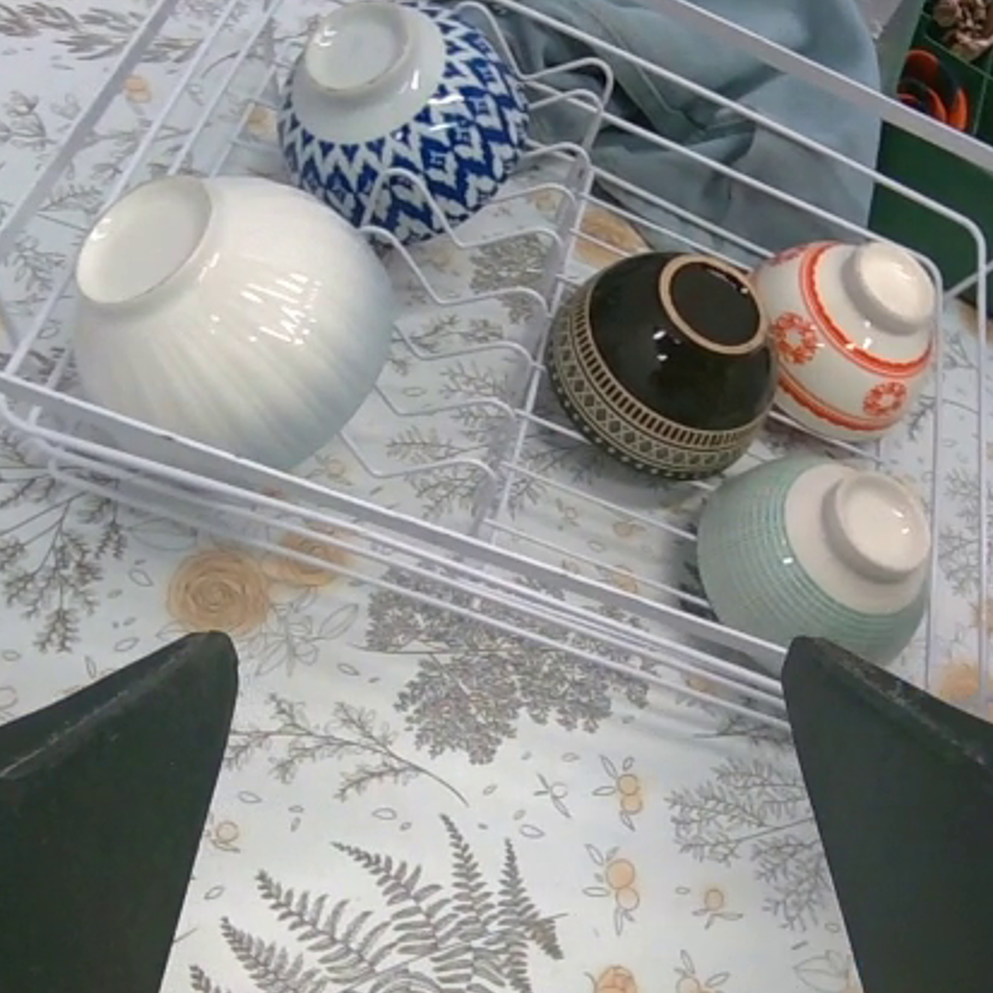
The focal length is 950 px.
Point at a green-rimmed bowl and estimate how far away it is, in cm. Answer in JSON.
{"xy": [811, 546], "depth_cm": 38.9}
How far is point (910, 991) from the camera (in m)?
0.10
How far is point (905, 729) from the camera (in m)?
0.11
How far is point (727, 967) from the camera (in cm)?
38.2
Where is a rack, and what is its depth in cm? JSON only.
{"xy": [465, 498], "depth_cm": 43.1}
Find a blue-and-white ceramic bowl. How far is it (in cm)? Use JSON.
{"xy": [400, 85], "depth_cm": 37.6}
